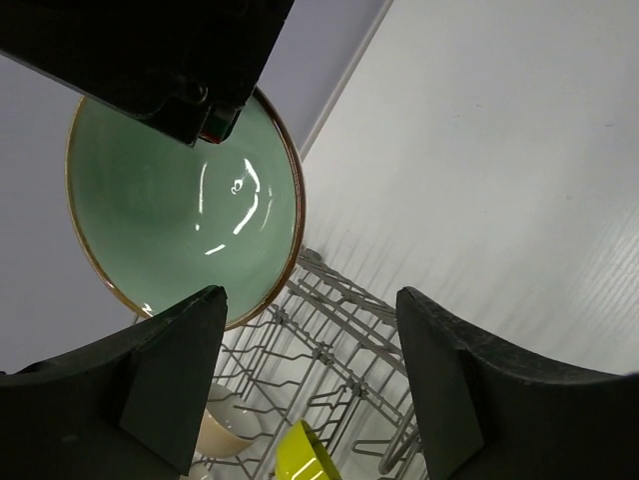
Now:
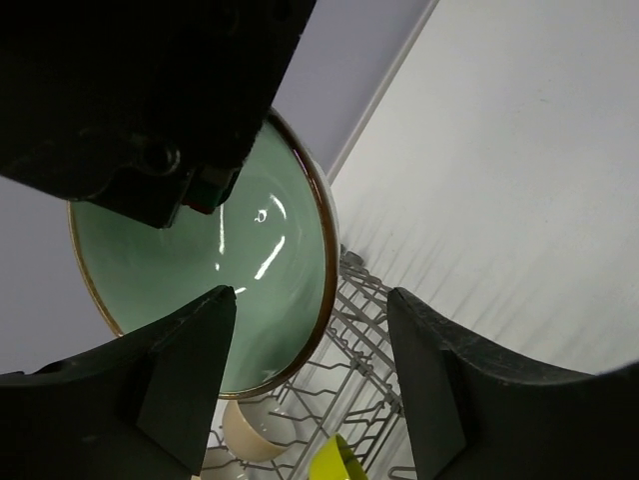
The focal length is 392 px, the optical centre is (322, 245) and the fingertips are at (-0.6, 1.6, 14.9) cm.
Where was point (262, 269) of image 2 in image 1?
[236, 228]
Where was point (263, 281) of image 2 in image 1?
[237, 238]
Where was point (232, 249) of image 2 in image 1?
[210, 213]
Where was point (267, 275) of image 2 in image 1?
[240, 234]
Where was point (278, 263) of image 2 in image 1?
[250, 226]
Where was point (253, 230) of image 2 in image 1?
[229, 197]
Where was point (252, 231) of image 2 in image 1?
[228, 198]
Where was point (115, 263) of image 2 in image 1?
[107, 219]
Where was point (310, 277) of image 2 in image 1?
[278, 241]
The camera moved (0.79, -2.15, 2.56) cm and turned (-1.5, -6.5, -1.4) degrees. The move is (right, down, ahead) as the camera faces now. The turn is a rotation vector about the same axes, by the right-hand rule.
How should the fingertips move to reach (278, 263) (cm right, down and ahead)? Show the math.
Same point in image 1: (250, 226)
Lens distortion: small
With the camera's turn undone = (250, 226) rotated by (1.5, 6.5, 1.4) degrees = (296, 215)
Shift in y = 215 - 263 = -48 px
Pixels from centre = 215 - 245 = -30 px
Depth = (focal length × move down - pixels from centre × move ahead) / shift = (392 × (-2.15) - (-30) × 2.56) / (-48) = (-842.8 - (-76.8)) / (-48) = -766 / (-48) = 16.0 cm
Right of the camera = (x - centre x) × depth / focal length = (278 - 322) × 16.0 / 392 = -1.8 cm
Down from the camera = (y - centre y) × depth / focal length = (263 - 245) × 16.0 / 392 = 0.7 cm
From the fingertips = (right, down, depth) - fingertips = (-1.8, 0.7, 16.0) - (-0.6, 1.6, 14.9) = (-1.2, -0.9, 1.1) cm
Between the fingers? maybe
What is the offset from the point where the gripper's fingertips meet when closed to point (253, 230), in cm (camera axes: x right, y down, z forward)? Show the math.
Same point in image 1: (229, 197)
Lens distortion: small
With the camera's turn undone = (229, 197) rotated by (1.5, 6.5, 1.4) degrees = (276, 186)
Shift in y = 186 - 230 = -44 px
Pixels from centre = 186 - 245 = -59 px
Depth = (focal length × move down - pixels from centre × move ahead) / shift = (392 × (-2.15) - (-59) × 2.56) / (-44) = (-842.8 - (-151.04)) / (-44) = -691.76 / (-44) = 15.7 cm
Right of the camera = (x - centre x) × depth / focal length = (253 - 322) × 15.7 / 392 = -2.8 cm
Down from the camera = (y - centre y) × depth / focal length = (230 - 245) × 15.7 / 392 = -0.6 cm
From the fingertips = (right, down, depth) - fingertips = (-2.8, -0.6, 15.7) - (-0.6, 1.6, 14.9) = (-2.2, -2.2, 0.8) cm
Between the fingers? no
